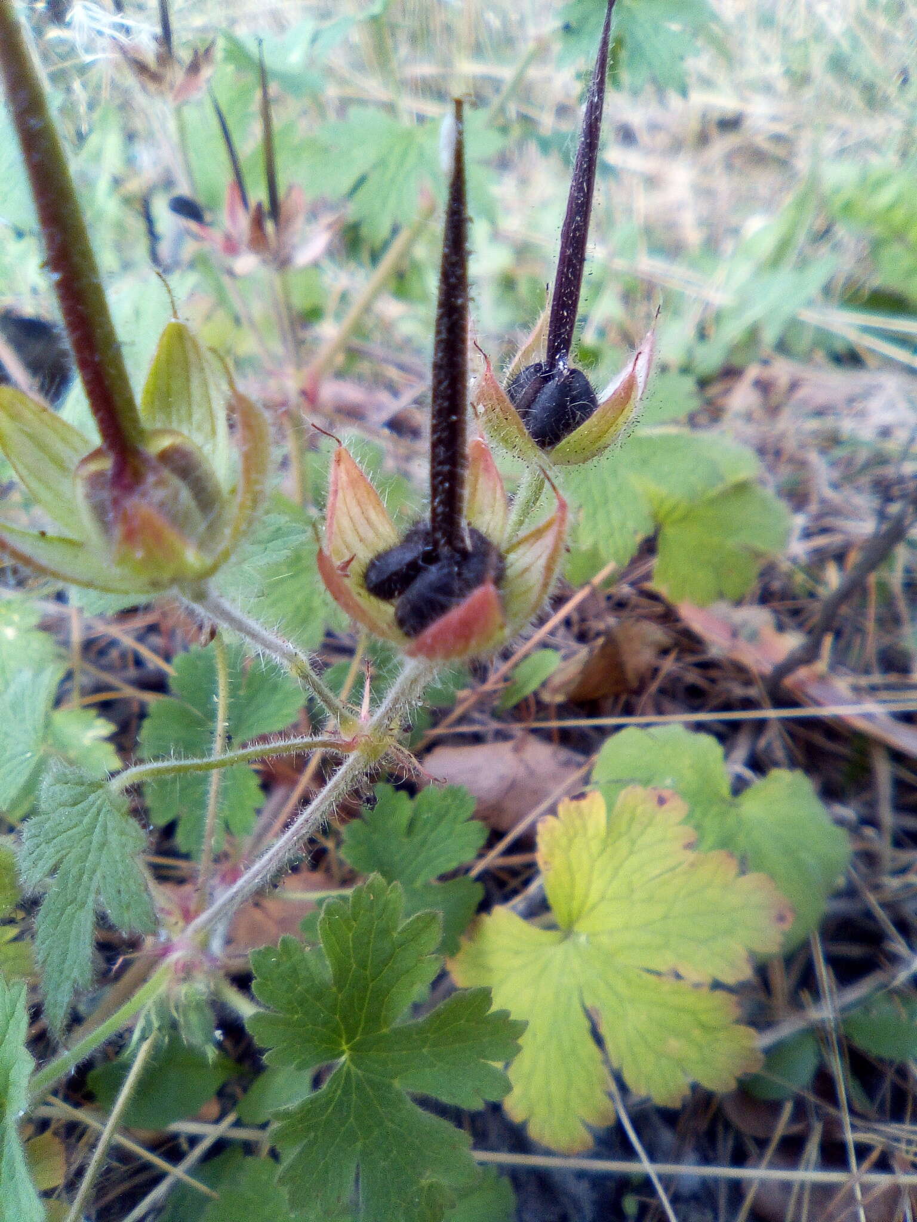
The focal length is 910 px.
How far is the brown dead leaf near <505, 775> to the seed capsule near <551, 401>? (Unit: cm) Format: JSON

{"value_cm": 3.9}

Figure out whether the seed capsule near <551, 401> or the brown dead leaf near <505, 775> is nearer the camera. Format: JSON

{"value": "seed capsule"}

